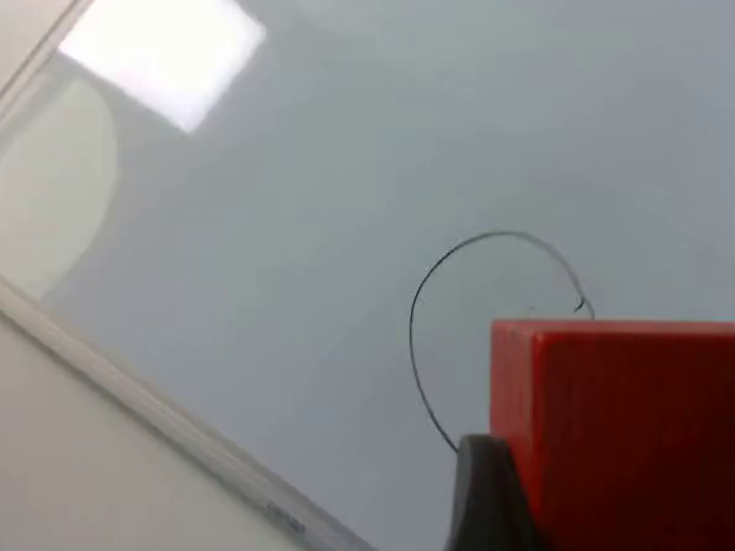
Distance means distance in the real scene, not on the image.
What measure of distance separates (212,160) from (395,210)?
4.07 inches

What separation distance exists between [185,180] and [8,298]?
0.372 feet

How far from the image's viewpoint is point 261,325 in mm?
373

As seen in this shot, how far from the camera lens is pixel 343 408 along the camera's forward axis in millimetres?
355

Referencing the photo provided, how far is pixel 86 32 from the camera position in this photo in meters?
0.442

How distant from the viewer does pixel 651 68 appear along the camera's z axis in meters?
0.368

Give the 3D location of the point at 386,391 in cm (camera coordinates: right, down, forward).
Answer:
(0.9, 5.4, 35.2)

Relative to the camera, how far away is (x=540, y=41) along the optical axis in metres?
0.383

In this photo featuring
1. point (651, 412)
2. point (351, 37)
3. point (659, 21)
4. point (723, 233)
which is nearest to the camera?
point (651, 412)

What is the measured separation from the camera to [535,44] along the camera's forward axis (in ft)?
1.256

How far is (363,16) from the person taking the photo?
16.02 inches

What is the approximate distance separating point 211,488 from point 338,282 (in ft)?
0.379

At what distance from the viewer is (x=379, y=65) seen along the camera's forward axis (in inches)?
15.64

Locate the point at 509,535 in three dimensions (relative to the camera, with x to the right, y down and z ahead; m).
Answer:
(0.016, 0.029, 0.086)

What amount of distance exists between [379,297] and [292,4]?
174mm

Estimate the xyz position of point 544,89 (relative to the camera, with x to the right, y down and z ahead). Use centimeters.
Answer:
(8.7, -9.1, 37.5)

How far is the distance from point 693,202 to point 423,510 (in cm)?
18.6

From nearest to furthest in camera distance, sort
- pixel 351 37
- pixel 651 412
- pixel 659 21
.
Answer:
pixel 651 412
pixel 659 21
pixel 351 37

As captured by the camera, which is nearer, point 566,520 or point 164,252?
point 566,520

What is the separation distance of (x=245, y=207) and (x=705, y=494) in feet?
1.058

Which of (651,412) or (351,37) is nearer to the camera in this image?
(651,412)

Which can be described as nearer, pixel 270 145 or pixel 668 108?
pixel 668 108

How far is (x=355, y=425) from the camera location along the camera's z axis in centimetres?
35.2
